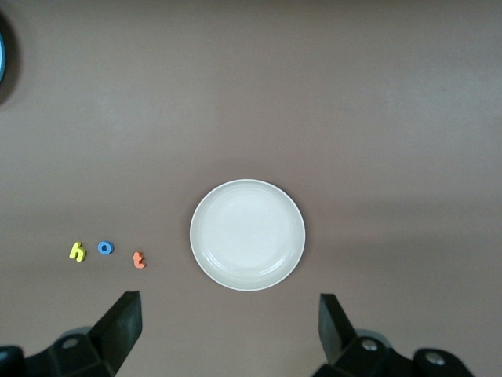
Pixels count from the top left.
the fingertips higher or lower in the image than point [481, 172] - lower
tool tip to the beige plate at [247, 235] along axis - 373mm
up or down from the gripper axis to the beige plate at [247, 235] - down
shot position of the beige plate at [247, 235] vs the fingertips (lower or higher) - higher
